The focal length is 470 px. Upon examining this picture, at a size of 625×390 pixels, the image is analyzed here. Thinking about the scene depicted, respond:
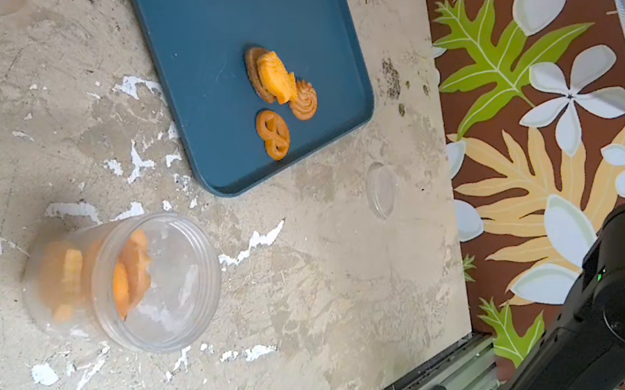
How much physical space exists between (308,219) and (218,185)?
126mm

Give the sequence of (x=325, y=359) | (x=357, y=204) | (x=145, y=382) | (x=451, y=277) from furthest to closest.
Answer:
(x=451, y=277) > (x=357, y=204) > (x=325, y=359) > (x=145, y=382)

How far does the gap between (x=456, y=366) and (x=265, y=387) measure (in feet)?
1.29

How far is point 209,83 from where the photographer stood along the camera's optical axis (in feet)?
1.35

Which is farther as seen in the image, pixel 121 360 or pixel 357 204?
pixel 357 204

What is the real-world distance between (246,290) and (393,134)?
33.6 cm

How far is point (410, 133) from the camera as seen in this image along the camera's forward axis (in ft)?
2.31

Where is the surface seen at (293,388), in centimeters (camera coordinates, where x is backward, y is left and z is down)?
(-45.3, 2.1, 17.3)

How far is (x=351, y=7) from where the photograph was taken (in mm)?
618

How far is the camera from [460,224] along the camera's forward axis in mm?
864

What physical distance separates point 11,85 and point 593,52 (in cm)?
76.0

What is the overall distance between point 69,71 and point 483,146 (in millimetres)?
695

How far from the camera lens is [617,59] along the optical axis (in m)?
0.71

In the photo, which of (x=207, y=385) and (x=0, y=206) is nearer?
(x=0, y=206)

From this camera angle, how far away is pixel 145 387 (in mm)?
335

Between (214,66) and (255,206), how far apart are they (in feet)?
0.42

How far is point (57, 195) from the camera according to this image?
11.81 inches

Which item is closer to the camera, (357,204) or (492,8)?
(357,204)

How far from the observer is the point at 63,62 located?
0.31 m

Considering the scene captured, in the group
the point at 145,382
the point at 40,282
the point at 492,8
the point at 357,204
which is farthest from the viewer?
the point at 492,8

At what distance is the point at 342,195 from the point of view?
21.62 inches

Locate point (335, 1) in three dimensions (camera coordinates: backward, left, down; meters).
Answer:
(-0.580, -0.025, -0.226)

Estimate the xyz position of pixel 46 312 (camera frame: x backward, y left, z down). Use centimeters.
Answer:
(-28.3, 16.9, 7.0)
